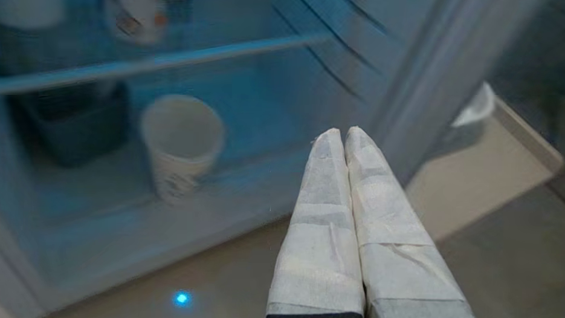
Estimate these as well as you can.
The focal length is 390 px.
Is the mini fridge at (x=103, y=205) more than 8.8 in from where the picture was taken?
yes

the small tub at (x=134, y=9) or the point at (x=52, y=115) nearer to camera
small tub at (x=134, y=9)

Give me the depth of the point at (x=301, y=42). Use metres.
0.406

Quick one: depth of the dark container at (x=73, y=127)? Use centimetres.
38.2

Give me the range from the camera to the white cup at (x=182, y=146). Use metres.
0.373

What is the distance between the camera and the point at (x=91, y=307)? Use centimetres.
39.3

